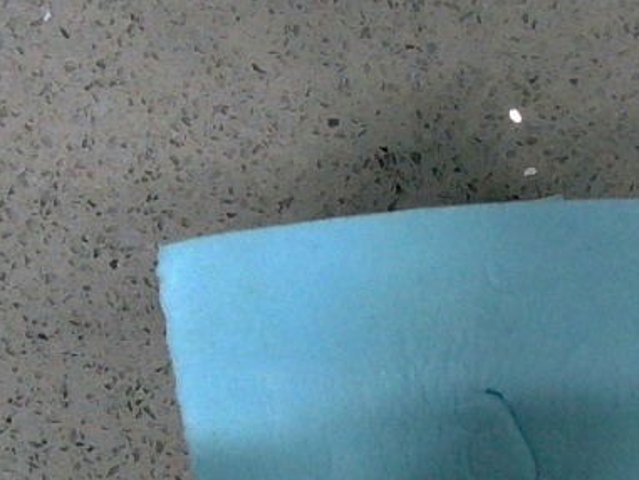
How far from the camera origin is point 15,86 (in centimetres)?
19.6

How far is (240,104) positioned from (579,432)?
0.146 meters

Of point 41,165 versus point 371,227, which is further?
point 41,165

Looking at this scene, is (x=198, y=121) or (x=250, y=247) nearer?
(x=250, y=247)

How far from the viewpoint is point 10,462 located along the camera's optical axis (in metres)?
0.188

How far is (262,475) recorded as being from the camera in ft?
0.215

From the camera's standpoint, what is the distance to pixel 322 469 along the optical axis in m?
0.064

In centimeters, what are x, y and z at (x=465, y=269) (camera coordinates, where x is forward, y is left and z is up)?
(6.2, -1.4, -0.3)

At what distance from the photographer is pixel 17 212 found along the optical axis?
194 millimetres

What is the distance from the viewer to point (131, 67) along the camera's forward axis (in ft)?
0.631

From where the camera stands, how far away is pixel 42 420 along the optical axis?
0.188 metres

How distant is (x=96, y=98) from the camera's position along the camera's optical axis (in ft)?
0.633

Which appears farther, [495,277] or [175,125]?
[175,125]

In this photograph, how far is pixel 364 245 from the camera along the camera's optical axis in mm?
65

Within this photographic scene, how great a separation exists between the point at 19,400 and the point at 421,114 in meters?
0.134

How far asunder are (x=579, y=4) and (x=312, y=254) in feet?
0.482

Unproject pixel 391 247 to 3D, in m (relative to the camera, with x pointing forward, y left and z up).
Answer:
(0.064, -0.007, -0.001)

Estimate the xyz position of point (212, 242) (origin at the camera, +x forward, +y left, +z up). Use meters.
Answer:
(0.068, 0.010, 0.000)

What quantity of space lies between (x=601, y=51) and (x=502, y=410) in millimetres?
146

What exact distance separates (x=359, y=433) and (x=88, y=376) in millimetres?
142
